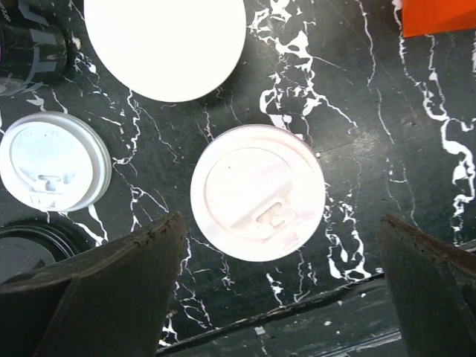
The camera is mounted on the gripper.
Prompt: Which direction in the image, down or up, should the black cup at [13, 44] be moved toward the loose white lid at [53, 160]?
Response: down

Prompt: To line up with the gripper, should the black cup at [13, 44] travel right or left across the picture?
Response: right

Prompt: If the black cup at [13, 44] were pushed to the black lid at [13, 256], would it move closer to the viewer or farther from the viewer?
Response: farther

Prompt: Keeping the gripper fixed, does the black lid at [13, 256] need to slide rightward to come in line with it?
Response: yes

